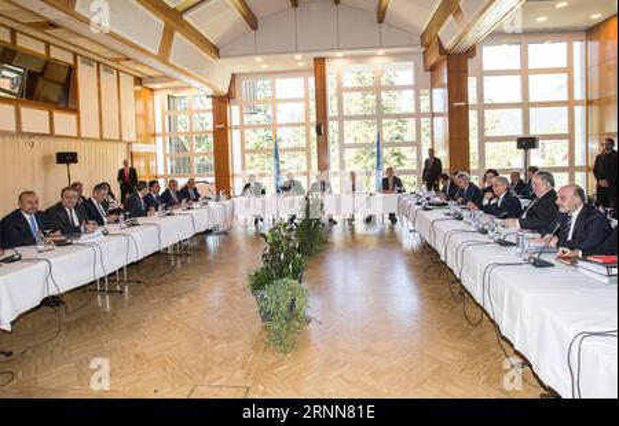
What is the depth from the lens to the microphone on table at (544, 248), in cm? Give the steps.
Edge pixels: (557, 222), (550, 267)
True size parallel to the image plane ~ 28.1 cm
Size in the image = sqrt((557 - 550)**2 + (267 - 222)**2) = 46 px
Focal length ~ 460 px
Depth = focal length * true size / size in the image = 460 * 28.1 / 46 = 281.0 cm
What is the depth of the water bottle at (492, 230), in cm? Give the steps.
Edge pixels: (492, 219), (492, 241)
True size parallel to the image plane ~ 18.7 cm
Size in the image = 241 - 219 = 22 px
Depth = focal length * true size / size in the image = 460 * 18.7 / 22 = 391.0 cm
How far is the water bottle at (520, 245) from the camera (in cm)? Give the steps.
Edge pixels: (519, 231), (519, 257)
True size parallel to the image plane ~ 17.8 cm
Size in the image = 257 - 231 = 26 px
Depth = focal length * true size / size in the image = 460 * 17.8 / 26 = 314.9 cm
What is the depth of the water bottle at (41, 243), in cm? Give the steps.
Edge pixels: (39, 232), (41, 252)
True size parallel to the image plane ~ 18.7 cm
Size in the image = sqrt((41 - 39)**2 + (252 - 232)**2) = 20 px
Depth = focal length * true size / size in the image = 460 * 18.7 / 20 = 430.1 cm
